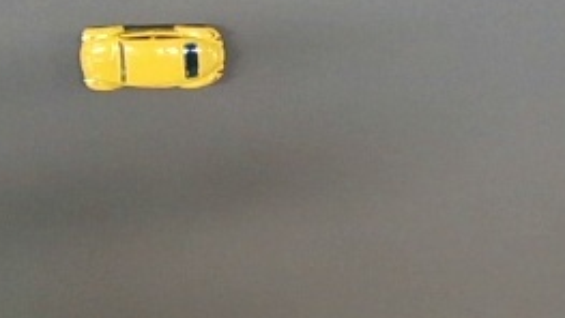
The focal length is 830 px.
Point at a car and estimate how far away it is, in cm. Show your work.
Location: (153, 59)
Endpoints: (80, 59), (226, 59)
Apparent span = 226 − 80 = 146 px
Physical span ≈ 10.5 cm
Distance from the camera = focal length × physical span / apparent span = 830 × 10.5 / 146 = 59.7 cm
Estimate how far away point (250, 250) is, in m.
0.66
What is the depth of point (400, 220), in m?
0.65
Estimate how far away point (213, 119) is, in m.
0.64
